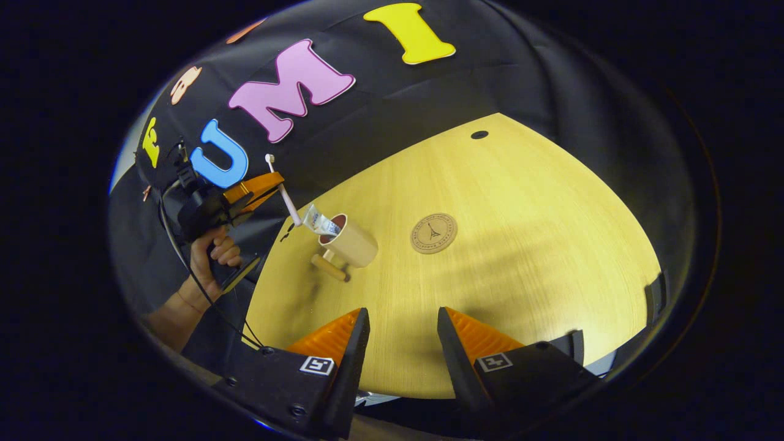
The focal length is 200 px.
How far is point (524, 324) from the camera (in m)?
0.154
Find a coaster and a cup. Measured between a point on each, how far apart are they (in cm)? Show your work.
Coaster: pixel (433, 233), depth ≈ 33.3 cm
Cup: pixel (349, 244), depth ≈ 33.2 cm
Difference across the image ≈ 14.7 cm
Depth difference = 33.3 − 33.2 = 0.1 cm
Distance = √(difference across the image² + depth difference²) = √(14.7² + 0.1²) = 14.7 cm
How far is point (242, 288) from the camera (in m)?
0.941
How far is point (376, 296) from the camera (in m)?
0.307
